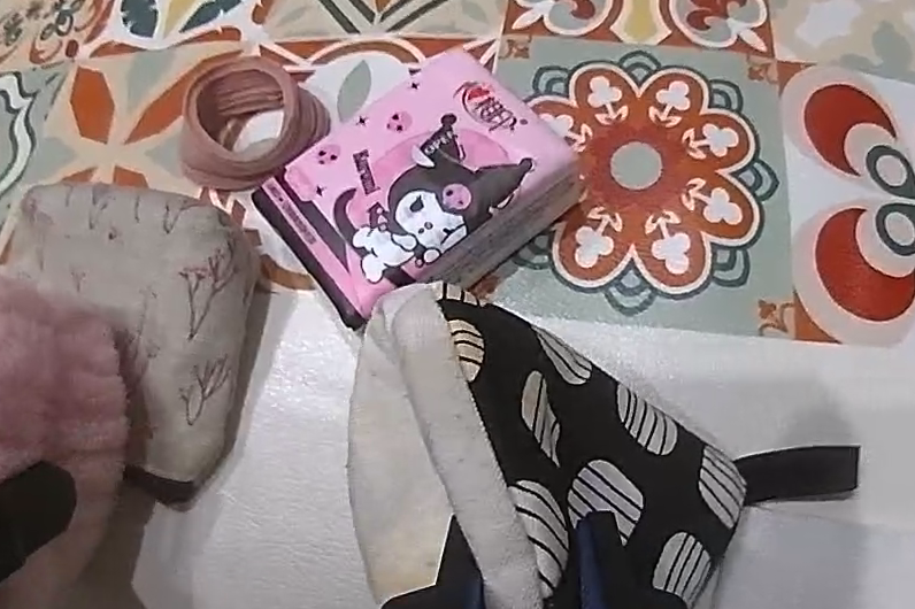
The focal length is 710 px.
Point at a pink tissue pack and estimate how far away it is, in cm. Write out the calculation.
Position in the image: (445, 176)
Opposite edges: (313, 276), (528, 108)
Apparent span = √((528 − 313)² + (276 − 108)²) = 273 px
Actual span ≈ 6.7 cm
Distance from the camera = focal length × actual span / apparent span = 710 × 6.7 / 273 = 17.4 cm
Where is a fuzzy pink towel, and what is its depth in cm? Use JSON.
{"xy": [10, 372], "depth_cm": 12.7}
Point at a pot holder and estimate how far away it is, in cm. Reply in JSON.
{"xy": [490, 425], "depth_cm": 11.4}
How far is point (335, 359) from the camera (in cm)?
18.3
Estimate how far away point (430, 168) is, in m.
0.17
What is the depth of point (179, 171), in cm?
20.6
